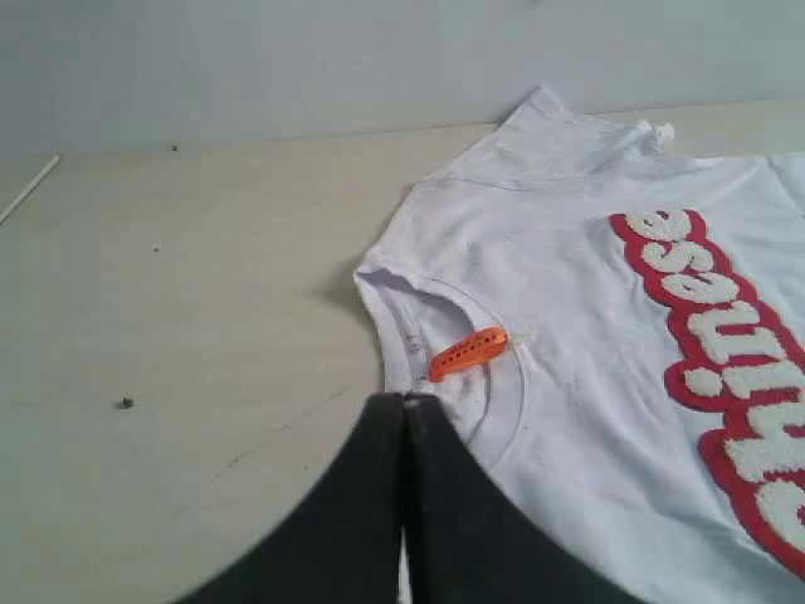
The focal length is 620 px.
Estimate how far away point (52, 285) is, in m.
0.472
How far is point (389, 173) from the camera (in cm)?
58.4
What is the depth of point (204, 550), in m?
0.291
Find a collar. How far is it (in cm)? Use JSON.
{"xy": [506, 393], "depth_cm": 34.8}
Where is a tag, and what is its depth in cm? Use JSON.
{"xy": [468, 354], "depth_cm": 35.8}
